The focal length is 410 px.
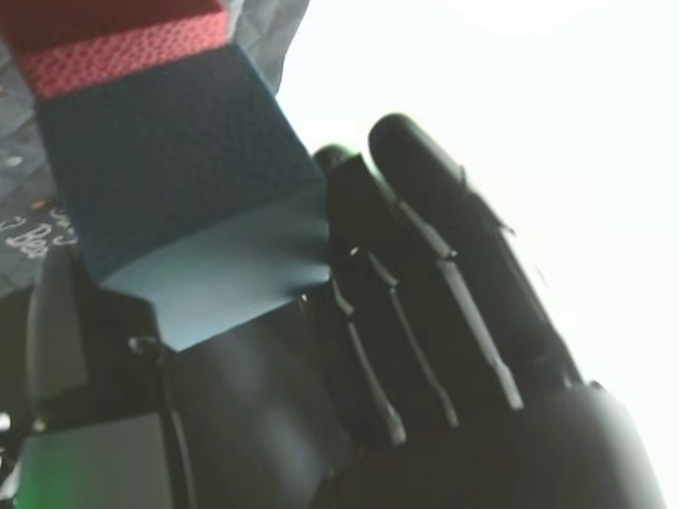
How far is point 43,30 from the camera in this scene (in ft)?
0.322

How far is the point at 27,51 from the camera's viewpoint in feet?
0.316

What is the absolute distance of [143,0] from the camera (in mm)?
103

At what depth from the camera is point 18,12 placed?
9.9 cm

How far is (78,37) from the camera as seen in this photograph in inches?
3.89
